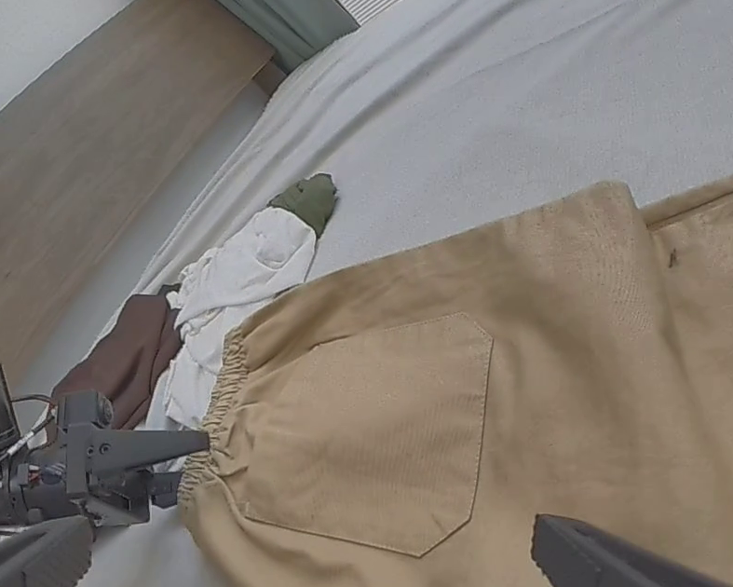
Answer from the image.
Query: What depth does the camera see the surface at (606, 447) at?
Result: Its depth is about 0.164 meters.
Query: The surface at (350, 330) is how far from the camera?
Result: The camera is 0.313 meters from the surface at (350, 330).
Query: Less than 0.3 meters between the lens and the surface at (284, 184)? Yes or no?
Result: no
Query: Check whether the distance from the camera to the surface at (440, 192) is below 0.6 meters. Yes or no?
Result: yes
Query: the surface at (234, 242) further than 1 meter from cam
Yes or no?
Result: no
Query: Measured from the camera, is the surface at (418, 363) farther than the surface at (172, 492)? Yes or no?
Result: no
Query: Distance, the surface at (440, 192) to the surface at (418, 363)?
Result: Estimated: 0.194 meters.
